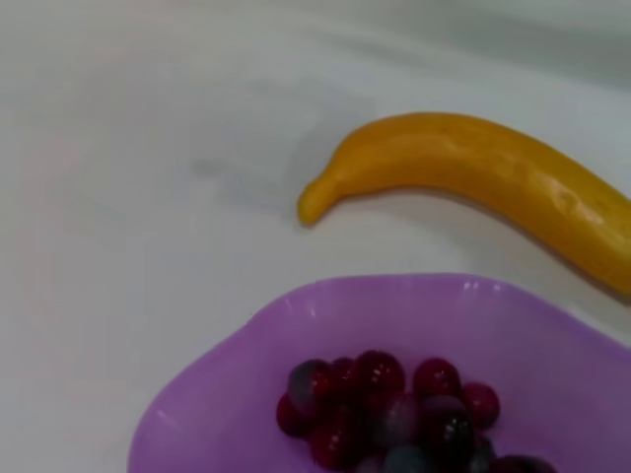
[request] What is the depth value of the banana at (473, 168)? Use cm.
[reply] 29.6 cm
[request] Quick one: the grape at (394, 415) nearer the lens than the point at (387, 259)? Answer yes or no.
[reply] Yes
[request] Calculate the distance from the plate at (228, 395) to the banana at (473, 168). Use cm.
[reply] 15.9 cm
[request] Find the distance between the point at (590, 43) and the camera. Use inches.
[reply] 14.9 in
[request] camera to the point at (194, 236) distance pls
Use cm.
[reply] 31.2 cm
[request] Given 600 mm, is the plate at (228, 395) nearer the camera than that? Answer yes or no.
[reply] Yes
